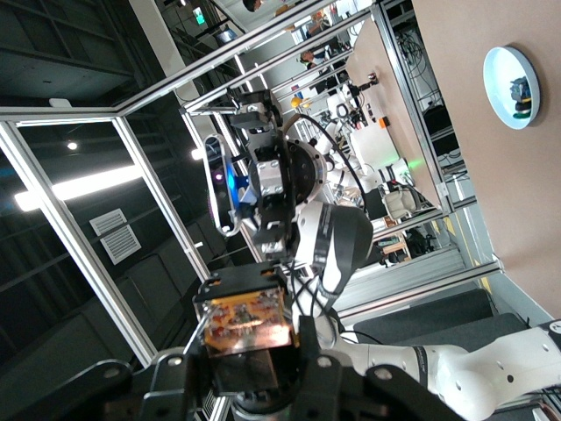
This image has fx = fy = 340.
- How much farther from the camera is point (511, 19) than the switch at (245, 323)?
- 1.8 ft
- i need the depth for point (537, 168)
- 2.6 ft
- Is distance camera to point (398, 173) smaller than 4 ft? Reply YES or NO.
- NO
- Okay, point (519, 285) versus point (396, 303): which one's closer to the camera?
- point (519, 285)
